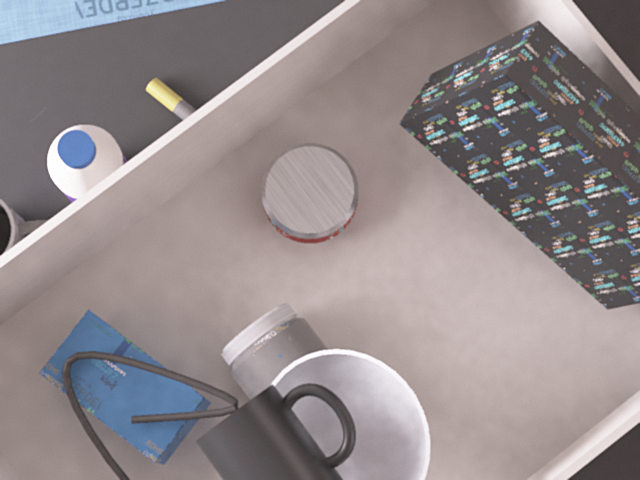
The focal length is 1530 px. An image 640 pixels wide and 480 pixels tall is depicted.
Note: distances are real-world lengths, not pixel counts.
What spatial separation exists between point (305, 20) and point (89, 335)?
1.159 feet

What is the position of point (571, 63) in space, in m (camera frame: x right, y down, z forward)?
(0.190, -0.133, 1.159)

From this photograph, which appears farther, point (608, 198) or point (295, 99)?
point (295, 99)

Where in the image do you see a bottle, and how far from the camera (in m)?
(83, 159), 1.221 m

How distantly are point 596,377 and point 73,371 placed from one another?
45.0 centimetres

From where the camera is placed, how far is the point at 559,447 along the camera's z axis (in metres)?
1.328

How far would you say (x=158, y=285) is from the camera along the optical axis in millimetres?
1353

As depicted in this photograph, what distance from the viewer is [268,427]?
1.152 metres

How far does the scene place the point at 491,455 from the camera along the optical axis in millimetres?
1327

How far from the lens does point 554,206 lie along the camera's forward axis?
1240 mm

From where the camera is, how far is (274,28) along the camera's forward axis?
1.395 m

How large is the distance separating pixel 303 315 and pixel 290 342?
8.2cm

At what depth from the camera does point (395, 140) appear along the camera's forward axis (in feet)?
4.507

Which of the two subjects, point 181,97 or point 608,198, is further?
point 181,97

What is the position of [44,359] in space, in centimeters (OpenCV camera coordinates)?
(-24.1, 10.5, 134.3)

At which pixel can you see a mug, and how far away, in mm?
[276,439], 1151 mm

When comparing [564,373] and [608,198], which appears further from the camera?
[564,373]

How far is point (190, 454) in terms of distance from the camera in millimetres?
1329

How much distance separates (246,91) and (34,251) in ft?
0.693
